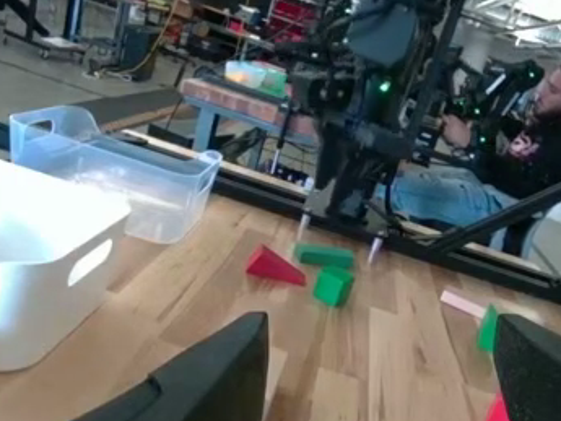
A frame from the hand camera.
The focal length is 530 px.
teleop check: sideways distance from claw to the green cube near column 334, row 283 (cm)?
Maybe 2.2 cm left.

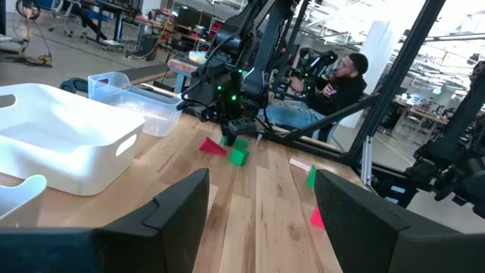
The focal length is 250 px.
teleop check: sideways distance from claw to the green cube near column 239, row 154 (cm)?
Maybe 2.1 cm left.

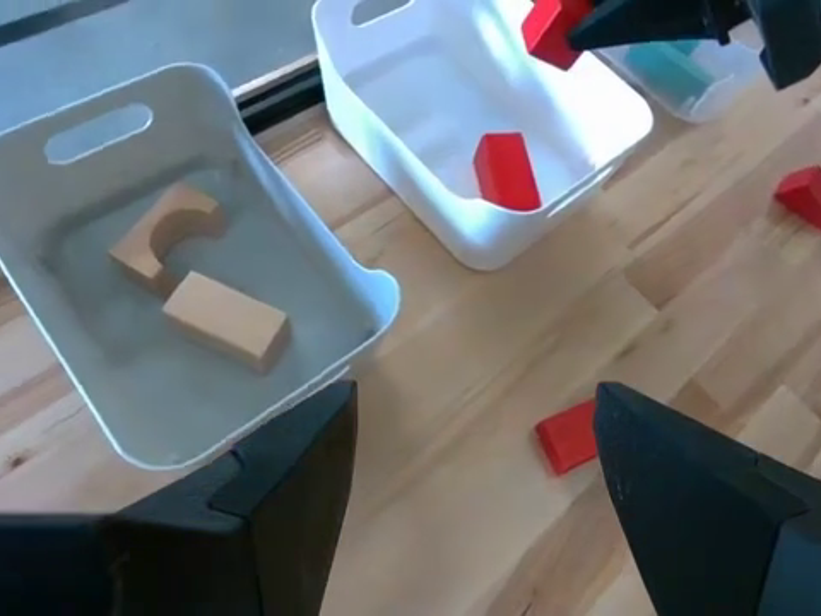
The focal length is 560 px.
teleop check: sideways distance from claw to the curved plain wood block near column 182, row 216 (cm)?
Maybe 16.1 cm left.

